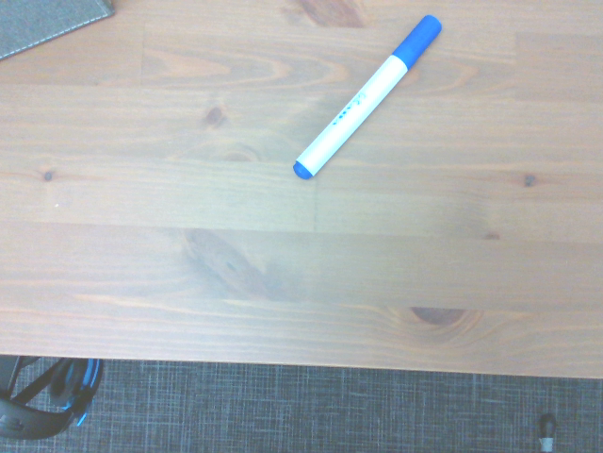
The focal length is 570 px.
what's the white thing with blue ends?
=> a marker pen
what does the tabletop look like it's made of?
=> It looks like wood, with visible grain and knots.
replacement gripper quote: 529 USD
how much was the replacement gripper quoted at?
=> The replacement gripper was quoted at 529 USD.
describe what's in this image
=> A marker with a blue cap lies on a wooden tabletop, with the corner of a grey item at the top left and a dark woven-looking floor below the table edge.
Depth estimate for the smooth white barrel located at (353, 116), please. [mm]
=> 379 millimeters
